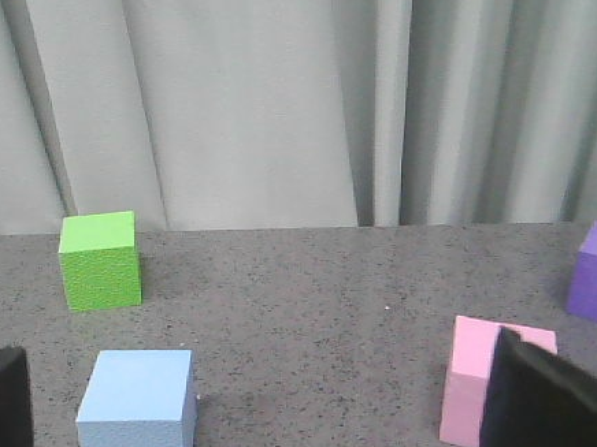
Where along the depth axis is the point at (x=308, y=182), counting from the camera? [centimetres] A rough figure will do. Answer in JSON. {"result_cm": 67}
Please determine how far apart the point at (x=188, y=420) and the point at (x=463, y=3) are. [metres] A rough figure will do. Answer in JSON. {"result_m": 0.43}
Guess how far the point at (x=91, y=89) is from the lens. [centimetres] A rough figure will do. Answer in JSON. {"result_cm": 60}
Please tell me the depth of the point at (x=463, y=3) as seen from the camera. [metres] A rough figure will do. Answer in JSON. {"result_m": 0.61}
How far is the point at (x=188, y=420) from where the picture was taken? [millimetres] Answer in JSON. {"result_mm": 409}
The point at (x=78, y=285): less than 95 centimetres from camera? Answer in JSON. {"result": true}
